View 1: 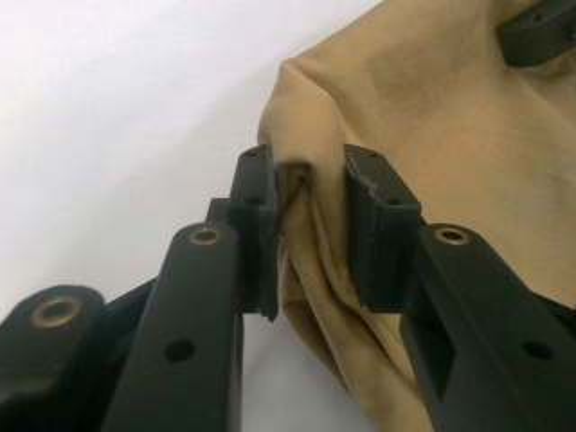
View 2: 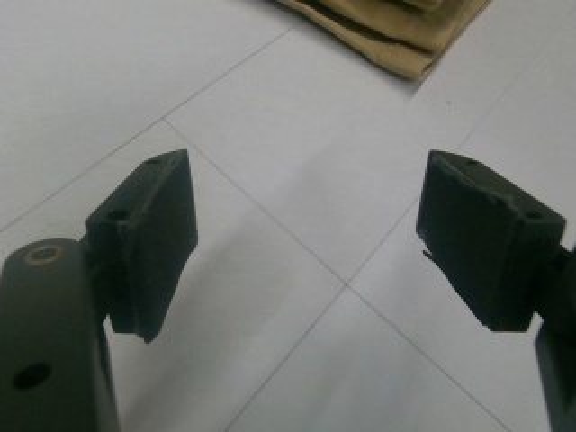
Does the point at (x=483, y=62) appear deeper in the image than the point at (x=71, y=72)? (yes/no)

yes

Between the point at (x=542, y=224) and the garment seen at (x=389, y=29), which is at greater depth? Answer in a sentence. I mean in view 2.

Looking at the point at (x=542, y=224) and the garment seen at (x=389, y=29), the one further back is the garment seen at (x=389, y=29).

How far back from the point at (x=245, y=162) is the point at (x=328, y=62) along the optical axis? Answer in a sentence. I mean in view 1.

From the viewpoint, the point at (x=328, y=62) is farther than the point at (x=245, y=162) by approximately 2.7 cm.

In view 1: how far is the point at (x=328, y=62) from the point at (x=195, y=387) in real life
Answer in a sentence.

A straight line from the point at (x=195, y=387) to the point at (x=328, y=62) would be 10.6 cm long.

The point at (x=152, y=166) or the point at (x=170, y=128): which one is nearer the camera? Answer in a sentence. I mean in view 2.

Between the point at (x=152, y=166) and the point at (x=170, y=128), the one more in the foreground is the point at (x=152, y=166).

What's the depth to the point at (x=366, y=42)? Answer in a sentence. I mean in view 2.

Looking through the camera, the point at (x=366, y=42) is about 17.7 cm away.

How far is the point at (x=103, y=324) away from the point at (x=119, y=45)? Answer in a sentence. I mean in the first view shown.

The actual distance between the point at (x=103, y=324) and the point at (x=119, y=45) is close to 18.1 cm.

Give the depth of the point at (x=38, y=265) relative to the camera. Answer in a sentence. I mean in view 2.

From the look of it, the point at (x=38, y=265) is 7.0 cm from the camera.

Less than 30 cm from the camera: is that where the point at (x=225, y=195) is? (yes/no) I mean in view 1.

yes

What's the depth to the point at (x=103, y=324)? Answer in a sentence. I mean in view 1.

In camera coordinates, the point at (x=103, y=324) has a depth of 6.0 cm.

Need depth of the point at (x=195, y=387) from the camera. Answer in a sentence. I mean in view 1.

The point at (x=195, y=387) appears at a camera distance of 4.5 cm.

